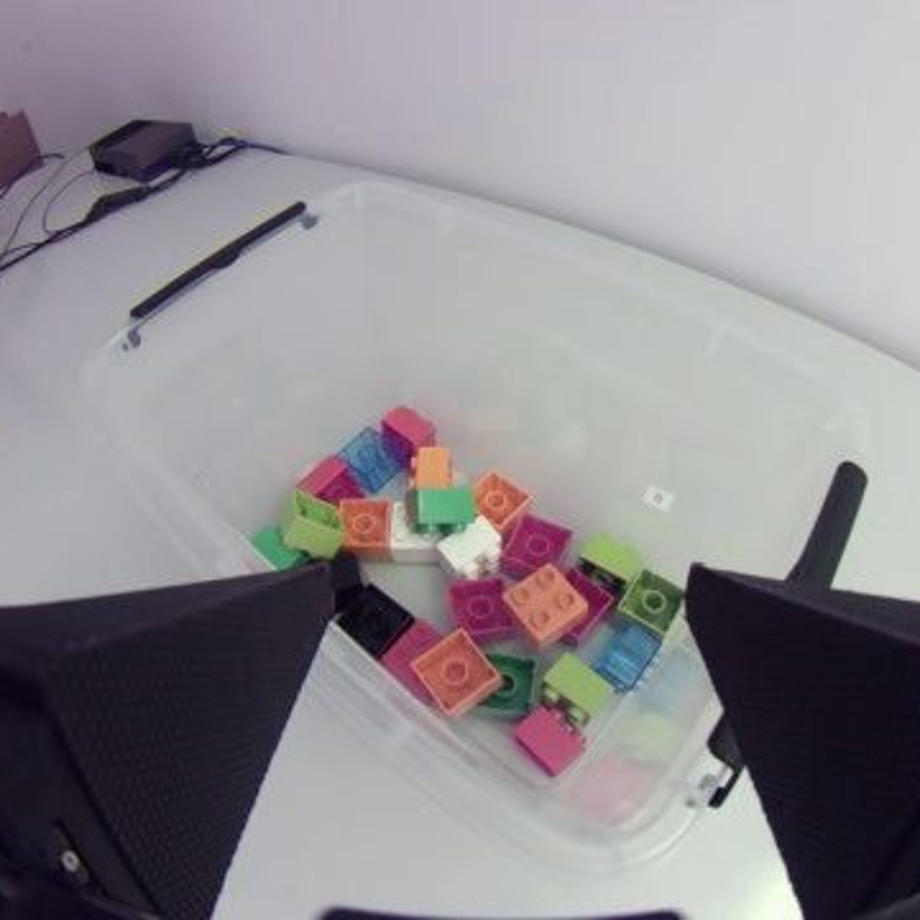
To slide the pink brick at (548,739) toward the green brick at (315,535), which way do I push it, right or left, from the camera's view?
left
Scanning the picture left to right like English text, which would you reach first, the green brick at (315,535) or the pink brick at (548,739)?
the green brick
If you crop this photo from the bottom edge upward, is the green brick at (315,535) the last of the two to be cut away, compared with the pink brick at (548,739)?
yes
